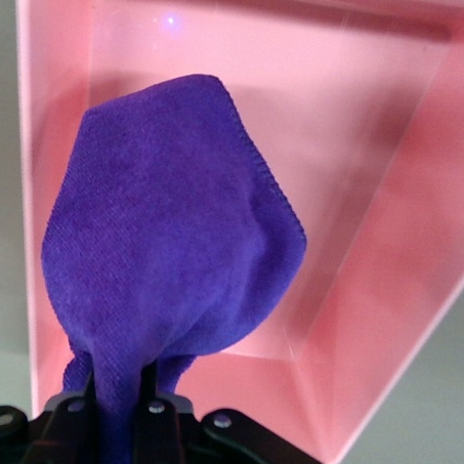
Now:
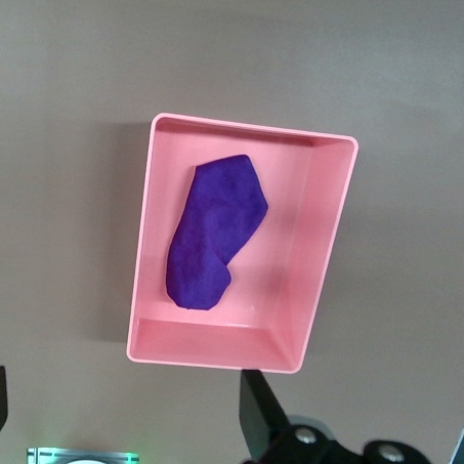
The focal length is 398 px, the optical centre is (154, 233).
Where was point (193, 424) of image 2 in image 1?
hidden
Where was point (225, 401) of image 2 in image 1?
hidden
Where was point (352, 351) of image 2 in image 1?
[419, 397]
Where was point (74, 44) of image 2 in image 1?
out of view
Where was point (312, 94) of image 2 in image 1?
out of view
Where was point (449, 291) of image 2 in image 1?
out of view
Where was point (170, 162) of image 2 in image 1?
[124, 66]
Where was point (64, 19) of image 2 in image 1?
out of view
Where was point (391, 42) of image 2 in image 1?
out of view
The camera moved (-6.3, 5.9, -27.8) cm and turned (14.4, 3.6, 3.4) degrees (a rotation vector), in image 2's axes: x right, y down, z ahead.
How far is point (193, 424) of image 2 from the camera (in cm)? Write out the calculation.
In image 1: hidden, so can't triangulate
Depth by eye ≈ 68.7 cm
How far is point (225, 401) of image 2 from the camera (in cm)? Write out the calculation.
In image 1: hidden, so can't triangulate
Depth by eye ≈ 67.4 cm
